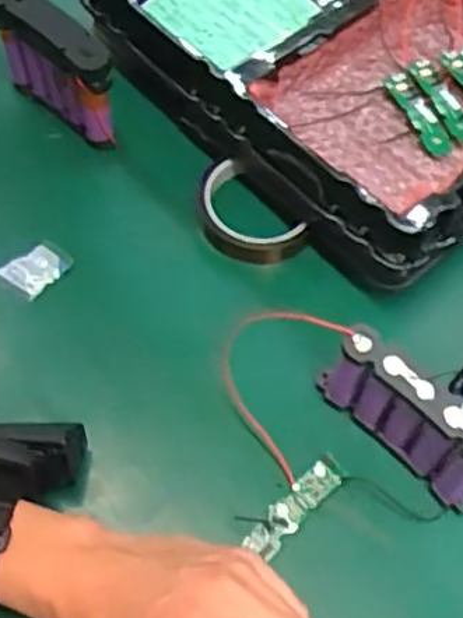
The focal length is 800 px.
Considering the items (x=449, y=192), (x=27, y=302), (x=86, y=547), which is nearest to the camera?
(x=86, y=547)

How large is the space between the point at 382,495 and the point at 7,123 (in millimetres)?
428

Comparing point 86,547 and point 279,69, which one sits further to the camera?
point 279,69

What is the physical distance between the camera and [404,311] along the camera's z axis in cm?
60.4

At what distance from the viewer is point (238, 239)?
0.594 m

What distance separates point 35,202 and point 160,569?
1.076 ft

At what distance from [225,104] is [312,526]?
0.991ft

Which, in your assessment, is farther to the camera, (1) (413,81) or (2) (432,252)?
(1) (413,81)

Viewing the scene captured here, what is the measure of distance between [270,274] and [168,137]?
0.514ft

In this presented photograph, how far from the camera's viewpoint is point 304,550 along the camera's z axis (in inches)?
19.88

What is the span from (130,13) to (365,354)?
34.5 cm

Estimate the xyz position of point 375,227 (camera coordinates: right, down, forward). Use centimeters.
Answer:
(9.5, -5.4, 52.8)

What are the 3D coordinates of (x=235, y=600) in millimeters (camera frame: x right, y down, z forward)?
(2, 134, 385)

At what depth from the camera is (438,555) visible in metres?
0.510

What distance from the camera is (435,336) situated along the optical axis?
614 mm

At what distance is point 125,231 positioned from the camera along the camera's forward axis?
60.6 cm

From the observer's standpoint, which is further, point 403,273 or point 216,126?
point 216,126

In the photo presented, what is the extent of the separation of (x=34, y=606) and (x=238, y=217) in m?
0.312

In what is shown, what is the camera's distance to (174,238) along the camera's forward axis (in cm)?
60.1

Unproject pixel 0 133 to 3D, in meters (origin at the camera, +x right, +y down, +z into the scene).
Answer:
(-0.197, -0.150, 0.675)

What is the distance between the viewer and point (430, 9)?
0.658 metres

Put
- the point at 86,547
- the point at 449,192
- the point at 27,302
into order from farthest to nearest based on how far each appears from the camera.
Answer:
the point at 27,302 > the point at 449,192 > the point at 86,547

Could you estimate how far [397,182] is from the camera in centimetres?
56.8
